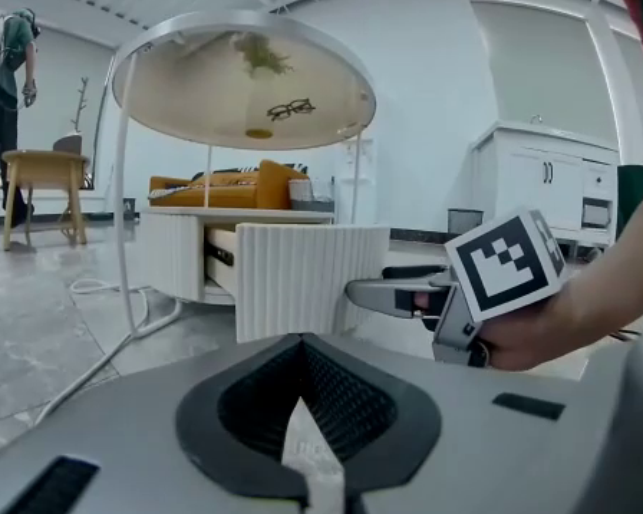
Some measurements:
Can you estimate how far pixel (409, 197) is from pixel (475, 208) (cm)? Format: JSON -> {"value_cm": 54}
Along the viewing direction, how far away is pixel (340, 210) (cm)? Format: JSON -> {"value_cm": 163}
Which is the closer of the two, pixel (442, 155) or pixel (304, 158)? Format: JSON -> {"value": "pixel (442, 155)"}
Tell me if pixel (389, 203) is beyond 100 centimetres from the camera. Format: JSON -> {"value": true}
How far back from the lens is pixel (409, 197) (cm)? Format: JSON -> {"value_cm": 171}
Between pixel (304, 158) and pixel (340, 210), what's the distance (cm)? Format: JSON -> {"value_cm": 73}
What's the range from the camera to pixel (392, 175) (cm)? Format: JSON -> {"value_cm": 171}
